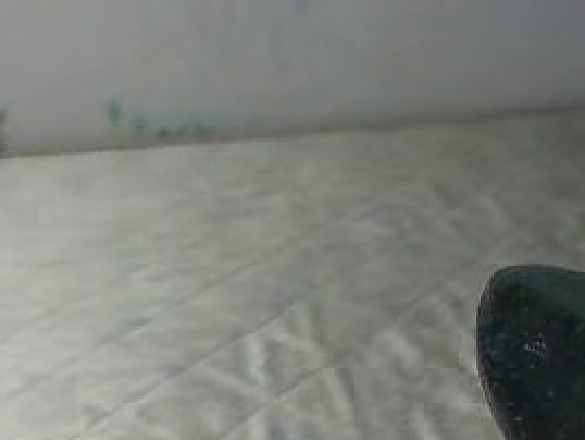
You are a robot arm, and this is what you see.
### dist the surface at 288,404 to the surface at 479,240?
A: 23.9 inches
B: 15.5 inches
B

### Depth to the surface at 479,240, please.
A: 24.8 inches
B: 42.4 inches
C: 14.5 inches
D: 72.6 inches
B

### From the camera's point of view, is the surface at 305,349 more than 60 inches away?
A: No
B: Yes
A

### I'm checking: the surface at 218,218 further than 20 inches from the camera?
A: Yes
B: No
A

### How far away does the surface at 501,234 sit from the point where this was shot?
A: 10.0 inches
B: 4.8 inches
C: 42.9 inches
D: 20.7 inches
C

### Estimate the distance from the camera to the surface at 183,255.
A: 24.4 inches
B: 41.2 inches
B

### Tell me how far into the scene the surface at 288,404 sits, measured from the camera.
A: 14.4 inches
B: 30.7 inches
B

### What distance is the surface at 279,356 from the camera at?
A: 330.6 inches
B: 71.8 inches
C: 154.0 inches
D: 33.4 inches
D

